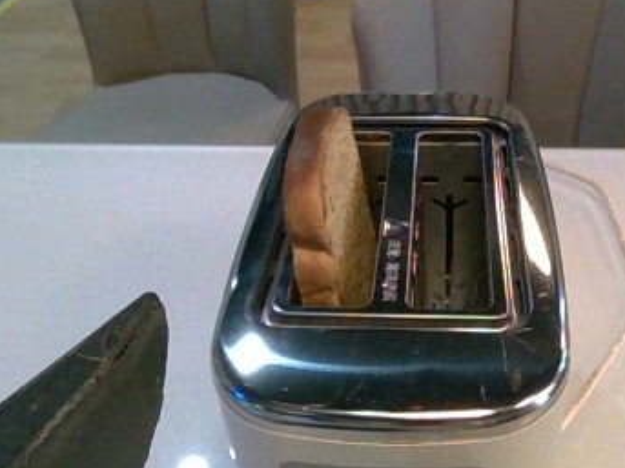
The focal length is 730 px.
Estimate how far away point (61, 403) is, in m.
0.076
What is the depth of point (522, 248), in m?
0.345
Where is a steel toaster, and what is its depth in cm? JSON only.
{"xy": [394, 425], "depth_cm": 26.5}
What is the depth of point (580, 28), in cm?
112.1
